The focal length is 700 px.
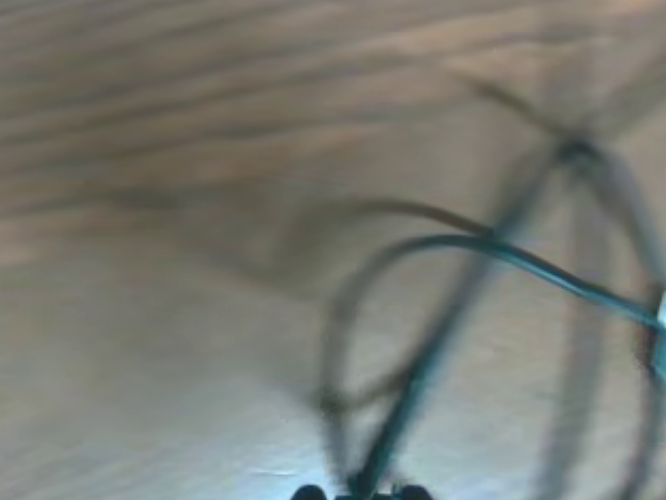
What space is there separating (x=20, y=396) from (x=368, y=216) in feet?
0.458

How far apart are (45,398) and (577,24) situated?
25.3 cm

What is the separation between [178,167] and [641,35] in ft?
0.655

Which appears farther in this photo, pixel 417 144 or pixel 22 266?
pixel 417 144

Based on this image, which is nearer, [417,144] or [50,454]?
[50,454]

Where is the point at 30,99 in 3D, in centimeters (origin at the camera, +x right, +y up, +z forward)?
(-11.0, 5.5, 26.0)

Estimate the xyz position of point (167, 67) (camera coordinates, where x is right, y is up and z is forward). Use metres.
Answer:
(-0.062, 0.069, 0.267)

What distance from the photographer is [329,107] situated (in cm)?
27.2

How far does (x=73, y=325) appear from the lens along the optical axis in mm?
248

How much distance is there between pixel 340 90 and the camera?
27.3 cm

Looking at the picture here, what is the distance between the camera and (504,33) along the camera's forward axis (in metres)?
0.285

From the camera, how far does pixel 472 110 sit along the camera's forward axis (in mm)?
278

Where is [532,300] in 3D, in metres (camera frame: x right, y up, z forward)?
(0.078, -0.020, 0.268)

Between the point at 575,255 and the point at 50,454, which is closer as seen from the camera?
the point at 50,454

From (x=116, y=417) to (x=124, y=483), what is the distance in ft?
0.076

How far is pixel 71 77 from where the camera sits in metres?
0.263

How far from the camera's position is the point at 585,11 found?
0.952 ft

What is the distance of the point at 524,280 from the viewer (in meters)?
0.269

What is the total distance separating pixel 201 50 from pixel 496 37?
11.8 centimetres

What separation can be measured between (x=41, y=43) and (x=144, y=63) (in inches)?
1.47

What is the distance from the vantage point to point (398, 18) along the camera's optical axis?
0.281 meters
